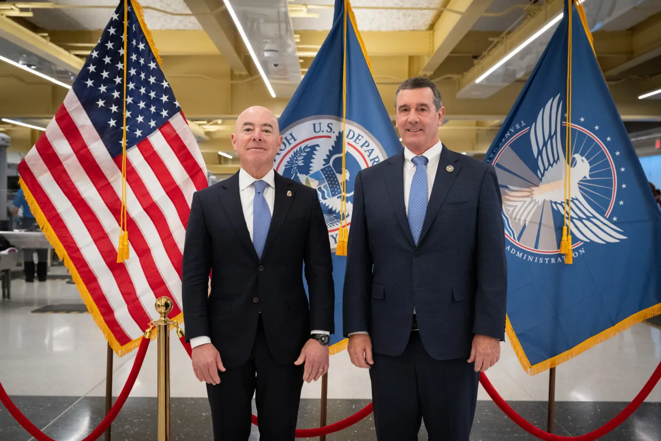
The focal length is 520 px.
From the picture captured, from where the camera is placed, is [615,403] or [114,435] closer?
[114,435]

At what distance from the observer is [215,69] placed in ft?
31.1

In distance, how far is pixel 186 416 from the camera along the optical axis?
3.34m

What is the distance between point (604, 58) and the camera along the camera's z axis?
852 cm

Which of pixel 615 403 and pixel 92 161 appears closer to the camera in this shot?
pixel 92 161

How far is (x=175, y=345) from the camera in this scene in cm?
543

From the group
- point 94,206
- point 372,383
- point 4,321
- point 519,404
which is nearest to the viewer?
point 372,383

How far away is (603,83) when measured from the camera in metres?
2.60

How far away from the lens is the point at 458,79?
9.49 m

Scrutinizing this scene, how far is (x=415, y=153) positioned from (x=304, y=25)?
6372mm

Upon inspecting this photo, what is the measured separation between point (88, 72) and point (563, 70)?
240 cm

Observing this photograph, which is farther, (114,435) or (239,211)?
(114,435)

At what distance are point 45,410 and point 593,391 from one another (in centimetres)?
392

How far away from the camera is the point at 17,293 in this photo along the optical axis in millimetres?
8062

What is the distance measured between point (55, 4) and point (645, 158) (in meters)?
12.8

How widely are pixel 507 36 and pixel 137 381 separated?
5.92m

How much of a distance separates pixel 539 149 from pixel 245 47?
21.8ft

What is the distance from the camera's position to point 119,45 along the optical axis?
2.63 metres

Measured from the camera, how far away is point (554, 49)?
2660 mm

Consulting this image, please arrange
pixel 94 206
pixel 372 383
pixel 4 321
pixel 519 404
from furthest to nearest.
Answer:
pixel 4 321 > pixel 519 404 > pixel 94 206 > pixel 372 383

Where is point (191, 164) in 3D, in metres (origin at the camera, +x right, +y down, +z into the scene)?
(-0.72, -0.29, 2.68)

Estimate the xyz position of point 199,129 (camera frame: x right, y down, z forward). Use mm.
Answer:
(-3566, -2473, 14039)

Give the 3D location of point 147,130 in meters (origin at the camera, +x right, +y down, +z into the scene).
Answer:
(-0.93, -0.46, 2.63)
